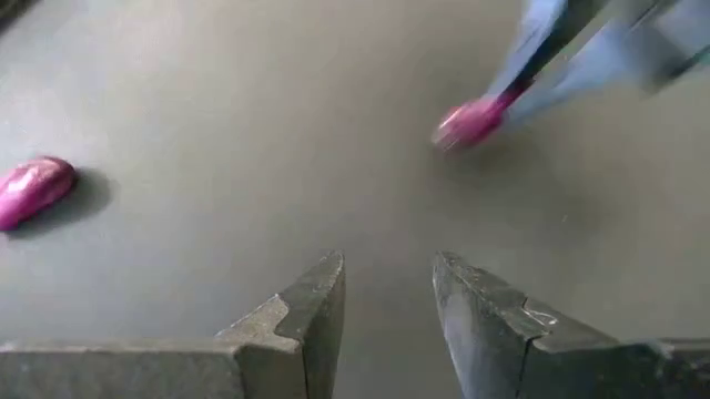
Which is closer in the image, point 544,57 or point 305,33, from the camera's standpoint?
point 544,57

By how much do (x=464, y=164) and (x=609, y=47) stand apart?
0.314 feet

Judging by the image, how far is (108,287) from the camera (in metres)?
0.207

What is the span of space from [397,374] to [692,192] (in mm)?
194

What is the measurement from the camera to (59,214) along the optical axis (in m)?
0.217

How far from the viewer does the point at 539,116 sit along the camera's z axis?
21.2 cm

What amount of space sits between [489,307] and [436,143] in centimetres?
15.5

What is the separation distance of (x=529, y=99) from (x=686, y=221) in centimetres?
12.2

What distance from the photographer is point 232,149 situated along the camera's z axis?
8.64 inches

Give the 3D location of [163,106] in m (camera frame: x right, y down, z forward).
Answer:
(-0.124, -0.061, 0.228)

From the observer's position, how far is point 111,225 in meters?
0.214

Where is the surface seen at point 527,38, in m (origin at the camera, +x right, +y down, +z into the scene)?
(0.072, -0.070, 0.152)

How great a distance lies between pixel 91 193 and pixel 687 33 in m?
0.295

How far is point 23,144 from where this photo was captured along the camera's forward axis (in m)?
0.228

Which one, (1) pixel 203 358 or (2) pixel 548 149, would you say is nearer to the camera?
(1) pixel 203 358

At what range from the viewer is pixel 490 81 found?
218 mm

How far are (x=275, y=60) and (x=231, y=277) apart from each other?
138 millimetres

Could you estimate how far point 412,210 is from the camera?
0.206 metres

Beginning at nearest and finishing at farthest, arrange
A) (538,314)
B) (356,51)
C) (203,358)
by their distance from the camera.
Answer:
(203,358), (538,314), (356,51)

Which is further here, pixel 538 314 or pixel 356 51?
pixel 356 51

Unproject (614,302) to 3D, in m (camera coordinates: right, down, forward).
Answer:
(0.137, 0.053, 0.191)

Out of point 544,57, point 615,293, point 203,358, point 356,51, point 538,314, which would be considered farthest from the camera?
point 356,51

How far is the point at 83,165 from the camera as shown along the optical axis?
223 millimetres
